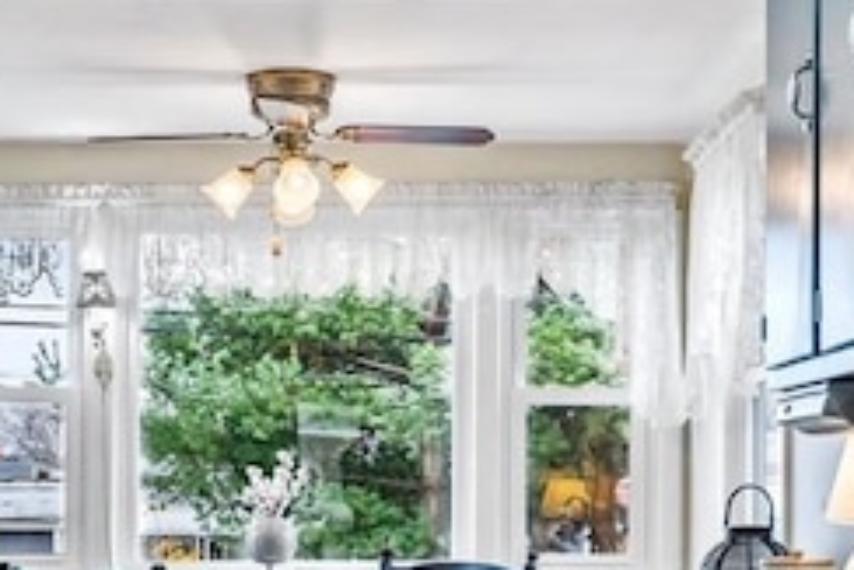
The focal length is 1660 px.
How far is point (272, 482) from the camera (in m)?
5.297
